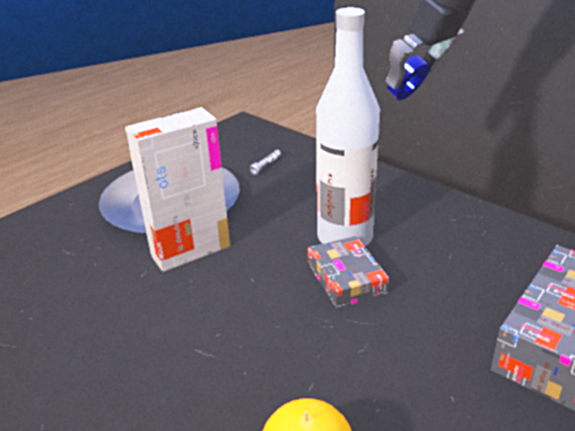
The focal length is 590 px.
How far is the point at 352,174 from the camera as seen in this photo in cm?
71.7

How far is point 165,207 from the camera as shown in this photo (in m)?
0.716

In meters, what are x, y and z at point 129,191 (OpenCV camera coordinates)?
(-0.241, -0.037, 0.912)

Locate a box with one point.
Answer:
(347, 271)

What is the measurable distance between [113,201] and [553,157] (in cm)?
78.6

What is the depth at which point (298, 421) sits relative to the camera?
0.476m

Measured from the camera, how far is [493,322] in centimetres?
66.2

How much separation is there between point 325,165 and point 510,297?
0.891 ft

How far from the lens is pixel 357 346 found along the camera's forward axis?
0.639 meters

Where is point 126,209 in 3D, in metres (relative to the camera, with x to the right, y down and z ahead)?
(-0.236, -0.008, 0.871)

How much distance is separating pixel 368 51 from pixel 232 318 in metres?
0.794

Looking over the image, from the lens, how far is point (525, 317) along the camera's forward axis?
581 millimetres

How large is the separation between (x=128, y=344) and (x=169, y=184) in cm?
18.8

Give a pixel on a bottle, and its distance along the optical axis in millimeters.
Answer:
[347, 139], 691 millimeters

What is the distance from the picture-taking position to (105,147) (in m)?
2.406

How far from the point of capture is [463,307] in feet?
2.242
